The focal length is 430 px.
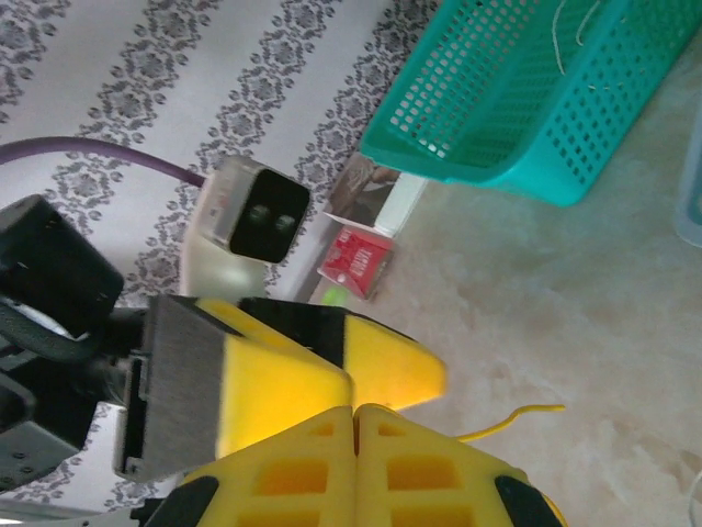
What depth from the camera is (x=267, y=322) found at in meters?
0.205

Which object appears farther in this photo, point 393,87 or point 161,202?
point 161,202

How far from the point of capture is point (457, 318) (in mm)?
399

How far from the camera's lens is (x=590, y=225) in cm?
33.1

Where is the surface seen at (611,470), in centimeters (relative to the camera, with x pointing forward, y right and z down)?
(25.0, 15.2, 11.8)

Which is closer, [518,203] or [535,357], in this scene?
[535,357]

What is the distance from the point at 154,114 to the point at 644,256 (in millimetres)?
577

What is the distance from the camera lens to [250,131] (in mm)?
627

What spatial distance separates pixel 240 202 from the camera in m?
0.188

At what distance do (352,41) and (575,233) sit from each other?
1.566 feet

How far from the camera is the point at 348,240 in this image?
62.6cm

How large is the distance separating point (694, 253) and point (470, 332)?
17.2cm

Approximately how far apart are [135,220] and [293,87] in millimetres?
296

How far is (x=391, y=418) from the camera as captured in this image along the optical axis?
0.273 ft

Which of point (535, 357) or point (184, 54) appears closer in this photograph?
point (535, 357)

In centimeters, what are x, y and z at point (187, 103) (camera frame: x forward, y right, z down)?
(58.4, -22.4, -22.4)

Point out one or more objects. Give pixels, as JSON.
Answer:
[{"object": "yellow wire", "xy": [538, 410]}]

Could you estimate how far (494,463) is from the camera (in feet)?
0.220
